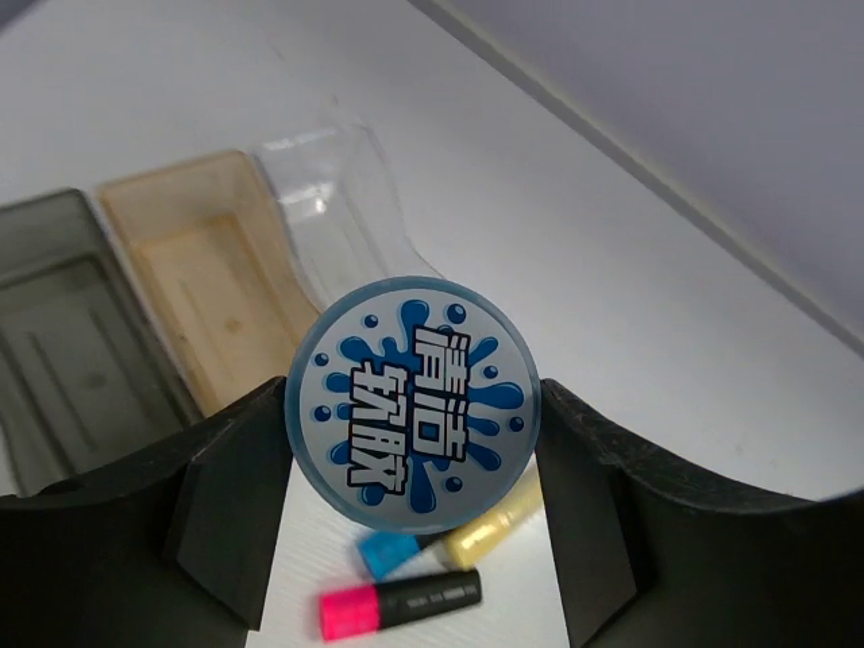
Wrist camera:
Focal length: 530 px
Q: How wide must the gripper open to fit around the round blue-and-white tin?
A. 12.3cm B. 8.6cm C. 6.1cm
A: C. 6.1cm
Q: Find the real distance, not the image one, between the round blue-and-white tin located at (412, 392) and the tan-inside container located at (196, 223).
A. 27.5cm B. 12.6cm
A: A. 27.5cm
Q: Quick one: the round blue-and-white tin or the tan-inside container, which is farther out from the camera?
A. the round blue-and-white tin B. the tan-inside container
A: B. the tan-inside container
